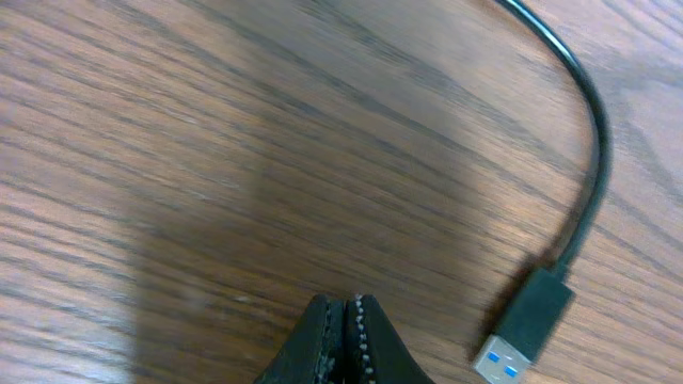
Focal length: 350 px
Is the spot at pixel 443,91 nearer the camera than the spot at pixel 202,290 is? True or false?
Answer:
false
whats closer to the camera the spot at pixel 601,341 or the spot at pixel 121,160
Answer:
the spot at pixel 121,160
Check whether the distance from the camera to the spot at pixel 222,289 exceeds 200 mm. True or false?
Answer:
false
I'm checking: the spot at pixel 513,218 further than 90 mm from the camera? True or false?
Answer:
true
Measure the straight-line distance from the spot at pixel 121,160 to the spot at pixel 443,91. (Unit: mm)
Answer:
approx. 106 mm
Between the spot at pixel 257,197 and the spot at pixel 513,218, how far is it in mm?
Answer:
approx. 90 mm
